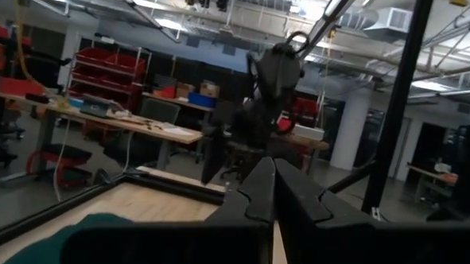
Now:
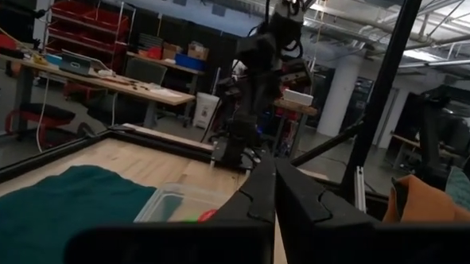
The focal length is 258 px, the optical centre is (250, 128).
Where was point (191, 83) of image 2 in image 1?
[203, 120]
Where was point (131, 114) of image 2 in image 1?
[145, 151]
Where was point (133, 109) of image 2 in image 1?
[147, 146]
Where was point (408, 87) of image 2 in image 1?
[421, 116]
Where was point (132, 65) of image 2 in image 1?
[147, 105]
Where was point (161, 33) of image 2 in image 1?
[175, 74]
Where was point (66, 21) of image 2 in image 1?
[88, 67]
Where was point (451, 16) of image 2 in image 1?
[457, 47]
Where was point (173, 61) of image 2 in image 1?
[186, 99]
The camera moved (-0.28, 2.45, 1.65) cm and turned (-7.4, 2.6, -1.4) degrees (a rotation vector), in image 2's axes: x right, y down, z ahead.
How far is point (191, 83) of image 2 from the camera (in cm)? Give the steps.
Same point in image 1: (203, 120)
Lens distortion: small
Without the rotation = (203, 120) rotated by (7.4, -2.6, 1.4) degrees = (191, 85)
Shift in y = 85 - 83 = 2 px, too small to triangulate
Estimated depth ≈ 410.4 cm
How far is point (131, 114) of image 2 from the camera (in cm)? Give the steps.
Same point in image 1: (145, 151)
Lens distortion: small
Without the rotation = (145, 151) rotated by (7.4, -2.6, 1.4) degrees = (131, 115)
Shift in y = 115 - 114 = 1 px, too small to triangulate
Estimated depth ≈ 259.0 cm
